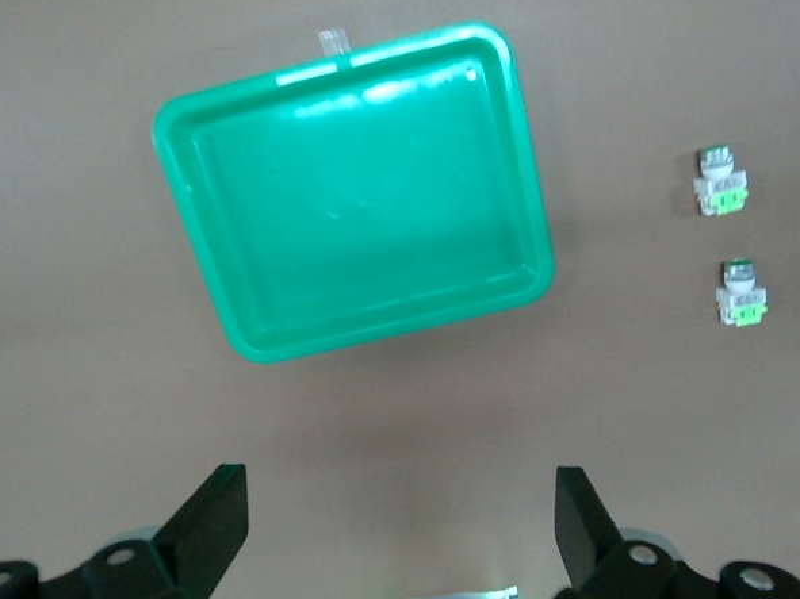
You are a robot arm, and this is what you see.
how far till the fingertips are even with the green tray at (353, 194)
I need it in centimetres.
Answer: 36.1 cm.
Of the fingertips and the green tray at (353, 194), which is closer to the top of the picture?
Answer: The green tray at (353, 194).
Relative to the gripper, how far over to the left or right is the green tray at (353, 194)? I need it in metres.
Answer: Left by 0.071 m.
